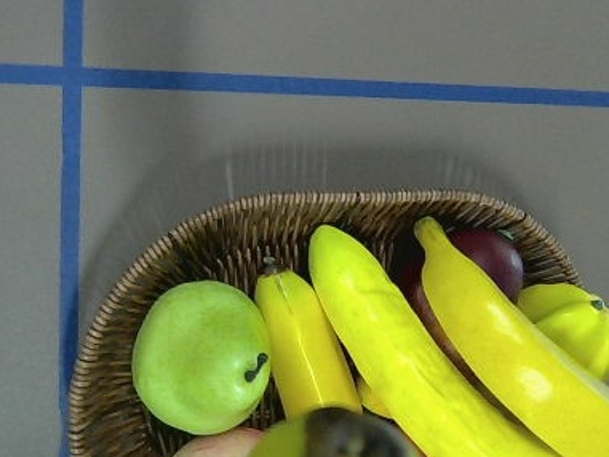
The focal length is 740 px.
the green fruit at (202, 350) - width:
7 centimeters.
